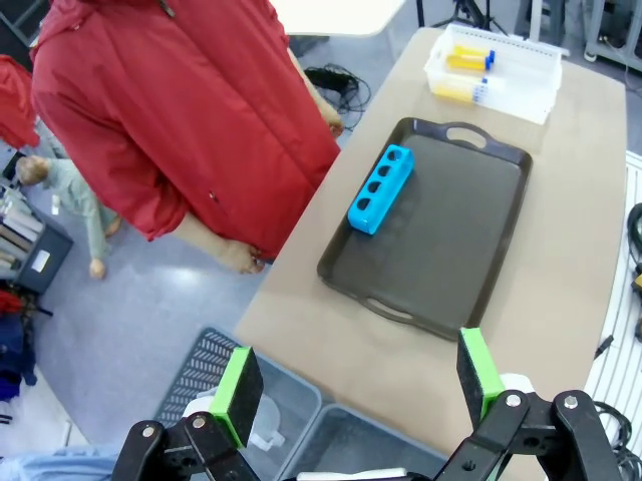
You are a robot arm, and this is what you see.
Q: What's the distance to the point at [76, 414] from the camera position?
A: It's roughly 171.0 centimetres from the lens.
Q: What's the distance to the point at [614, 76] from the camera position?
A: It's roughly 157.2 centimetres from the lens.
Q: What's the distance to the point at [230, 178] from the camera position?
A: It's roughly 65.1 centimetres from the lens.
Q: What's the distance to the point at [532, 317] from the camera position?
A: It's roughly 52.1 centimetres from the lens.
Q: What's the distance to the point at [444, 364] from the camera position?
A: It's roughly 53.4 centimetres from the lens.
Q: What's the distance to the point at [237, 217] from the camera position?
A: It's roughly 73.4 centimetres from the lens.
